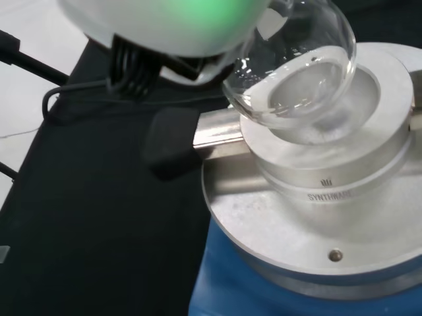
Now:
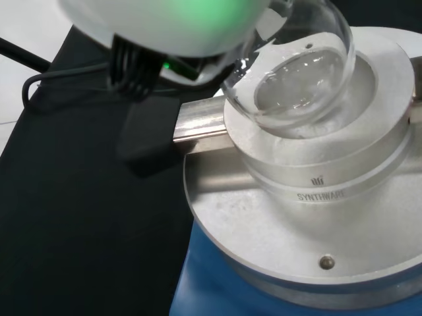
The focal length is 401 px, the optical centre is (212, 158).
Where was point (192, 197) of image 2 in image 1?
[210, 199]
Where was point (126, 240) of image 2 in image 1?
[144, 243]
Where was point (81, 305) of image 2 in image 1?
[102, 303]
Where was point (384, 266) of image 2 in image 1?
[387, 258]
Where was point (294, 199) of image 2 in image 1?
[305, 199]
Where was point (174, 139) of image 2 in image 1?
[194, 145]
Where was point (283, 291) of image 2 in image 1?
[295, 284]
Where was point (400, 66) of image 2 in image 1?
[400, 78]
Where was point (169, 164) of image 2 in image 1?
[189, 169]
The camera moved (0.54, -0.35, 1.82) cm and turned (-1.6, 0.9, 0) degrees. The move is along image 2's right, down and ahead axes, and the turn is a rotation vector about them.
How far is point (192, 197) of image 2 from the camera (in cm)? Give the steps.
Same point in image 1: (210, 199)
Lens distortion: small
With the camera's turn undone = (210, 199) rotated by (1.6, -0.9, 0) degrees = (204, 188)
Shift in x = 204 - 192 = 12 px
Pixels from centre = 204 - 212 = -8 px
Depth = (focal length * move right - pixels from centre * move ahead) / shift = (401 * 0.54 - (-8) * 1.82) / 12 = (216.54 - (-14.56)) / 12 = 231.1 / 12 = 19.3 cm
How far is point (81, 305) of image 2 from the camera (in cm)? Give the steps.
Same point in image 1: (102, 303)
Lens distortion: small
With the camera's turn undone = (102, 303) rotated by (1.6, -0.9, 0) degrees = (96, 291)
Shift in x = 96 - 81 = 15 px
Pixels from centre = 96 - 212 = -116 px
Depth = (focal length * move right - pixels from centre * move ahead) / shift = (401 * 0.54 - (-116) * 1.82) / 15 = (216.54 - (-211.12)) / 15 = 427.66 / 15 = 28.5 cm
